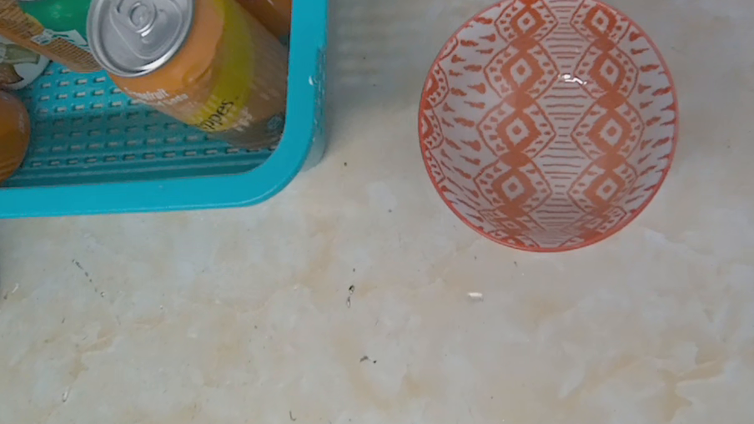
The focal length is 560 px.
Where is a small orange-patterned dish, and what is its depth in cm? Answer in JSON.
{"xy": [550, 95], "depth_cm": 29.7}
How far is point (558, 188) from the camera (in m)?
0.29
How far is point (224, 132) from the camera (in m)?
0.30
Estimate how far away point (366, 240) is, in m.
0.32
